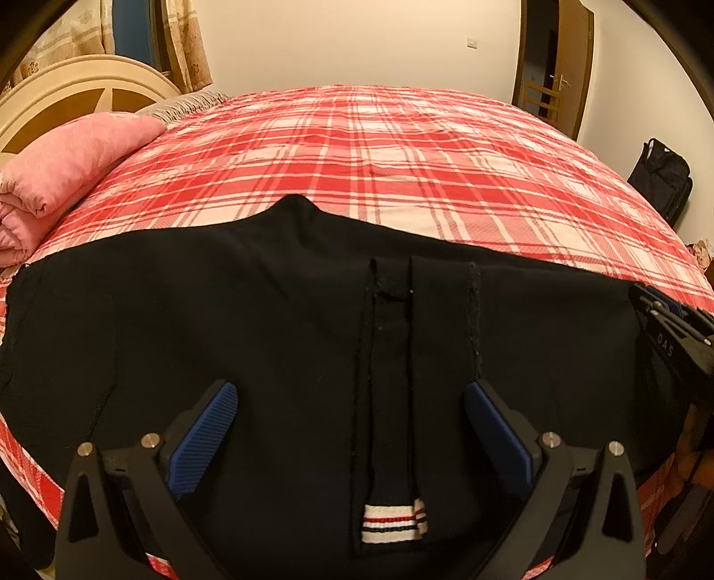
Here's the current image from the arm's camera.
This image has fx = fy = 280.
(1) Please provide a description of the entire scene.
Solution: A black garment with a small striped band is spread across a bed covered in red and white plaid fabric, with pink bedding near the curved headboard. The jaws of a gripper with blue pads extend into the foreground, and part of another dark device is visible at the right edge. Pale walls, patterned curtains and a black bag can be seen in the background.
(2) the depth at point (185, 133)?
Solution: roughly 495 mm
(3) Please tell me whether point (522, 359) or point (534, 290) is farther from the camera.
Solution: point (534, 290)
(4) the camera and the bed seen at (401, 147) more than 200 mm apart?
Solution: yes
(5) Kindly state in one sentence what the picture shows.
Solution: The picture shows a black garment laid out on a plaid-covered bed in a bedroom, viewed from behind the jaws of a gripper.
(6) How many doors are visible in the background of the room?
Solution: One door.
